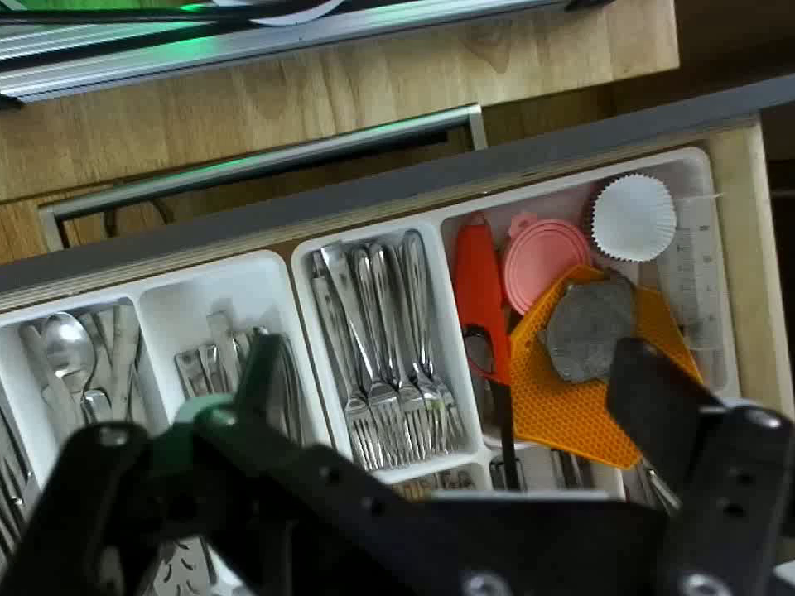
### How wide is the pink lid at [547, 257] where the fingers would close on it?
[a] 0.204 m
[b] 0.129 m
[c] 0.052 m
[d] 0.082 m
d

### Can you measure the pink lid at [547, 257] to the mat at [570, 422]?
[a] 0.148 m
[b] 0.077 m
a

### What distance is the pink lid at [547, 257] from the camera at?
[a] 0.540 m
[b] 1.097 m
a

